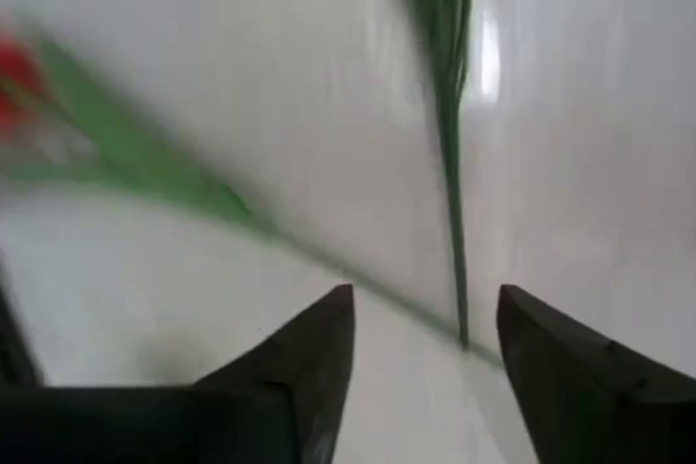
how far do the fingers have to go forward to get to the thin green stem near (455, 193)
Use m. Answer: 0.086 m.
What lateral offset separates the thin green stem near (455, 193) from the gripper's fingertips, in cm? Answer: Right: 1.9 cm.
